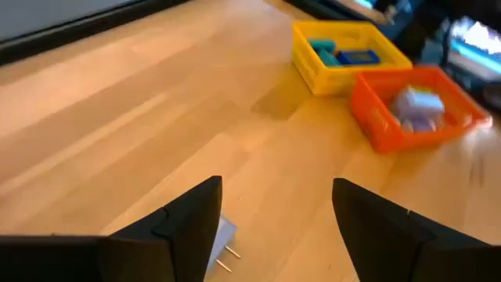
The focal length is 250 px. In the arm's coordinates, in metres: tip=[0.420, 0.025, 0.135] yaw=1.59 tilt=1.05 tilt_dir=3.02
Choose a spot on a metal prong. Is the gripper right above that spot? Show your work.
Metal prong: at (239, 258)
Going straight down, the gripper lands at: (228, 266)
Offset right in the picture ≈ 0.009 m
Offset up in the picture ≈ 0.007 m
Picture right, in the arm's axes = (cos(yaw), sin(yaw)) = (cos(1.59), sin(1.59)) = (-0.019, 1.000)
Picture up, in the arm's axes = (-sin(yaw), cos(yaw)) = (-1.000, -0.019)
Move = offset right × picture right + offset up × picture up = 0.009 × (-0.019, 1.000) + 0.007 × (-1.000, -0.019) = (-0.007, 0.009) m
Goal = tip + move = (0.420, 0.025) + (-0.007, 0.009) = (0.413, 0.034) m
Distance to move = √((-0.007)² + 0.009²) = 0.011 m
Lined up (within 0.02 m)? 0.011 < 0.02, so yes
